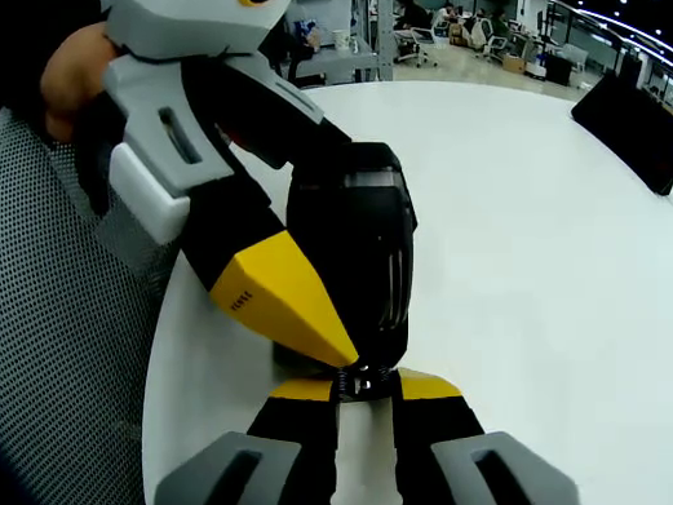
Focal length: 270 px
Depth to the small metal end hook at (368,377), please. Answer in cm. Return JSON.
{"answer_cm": 10.9}
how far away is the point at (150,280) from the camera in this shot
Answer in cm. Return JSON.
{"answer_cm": 17.8}
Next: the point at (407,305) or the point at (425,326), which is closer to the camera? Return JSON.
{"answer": "point at (407,305)"}
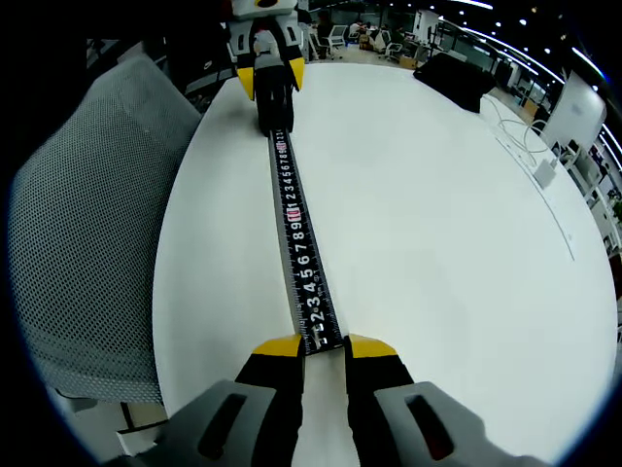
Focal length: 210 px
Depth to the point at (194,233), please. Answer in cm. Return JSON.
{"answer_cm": 16.8}
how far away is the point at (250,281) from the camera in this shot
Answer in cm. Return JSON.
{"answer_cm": 14.7}
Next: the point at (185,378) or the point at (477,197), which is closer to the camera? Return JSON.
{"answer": "point at (185,378)"}
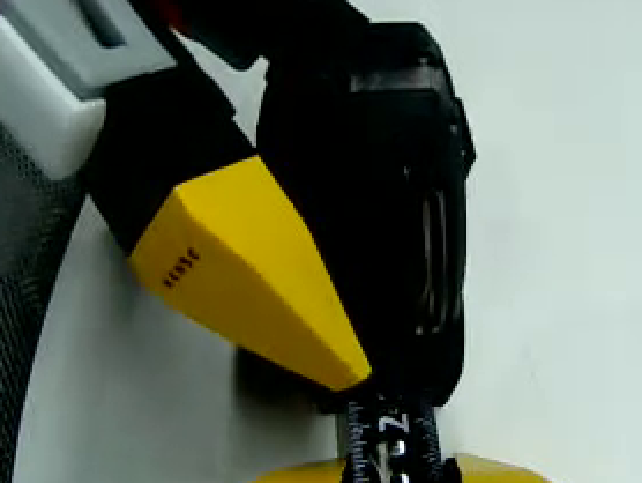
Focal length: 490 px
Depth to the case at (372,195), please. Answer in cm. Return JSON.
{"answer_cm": 9.5}
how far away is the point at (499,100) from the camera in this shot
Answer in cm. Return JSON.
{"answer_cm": 21.0}
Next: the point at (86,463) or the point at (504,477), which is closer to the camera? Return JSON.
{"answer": "point at (504,477)"}
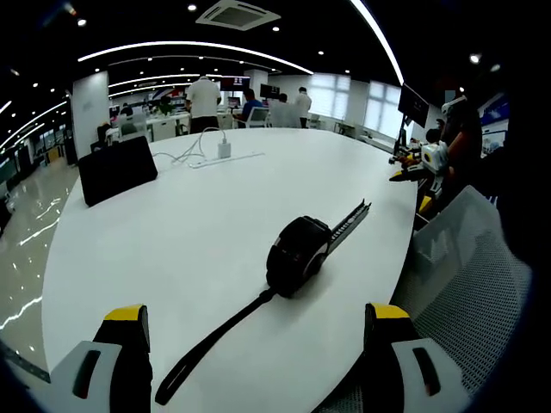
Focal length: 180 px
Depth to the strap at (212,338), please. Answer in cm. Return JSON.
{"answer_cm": 15.4}
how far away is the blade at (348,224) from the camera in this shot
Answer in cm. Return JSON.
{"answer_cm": 33.4}
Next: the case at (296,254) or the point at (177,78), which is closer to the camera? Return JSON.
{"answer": "case at (296,254)"}
